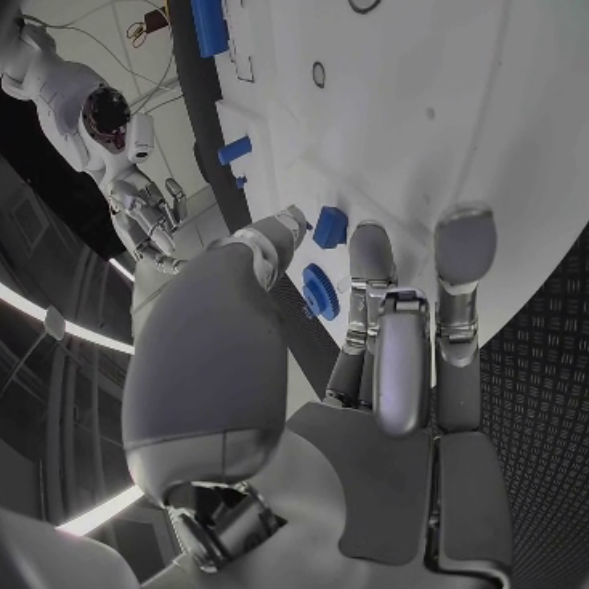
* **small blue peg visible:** True
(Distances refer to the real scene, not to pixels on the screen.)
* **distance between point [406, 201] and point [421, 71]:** 5.8 cm
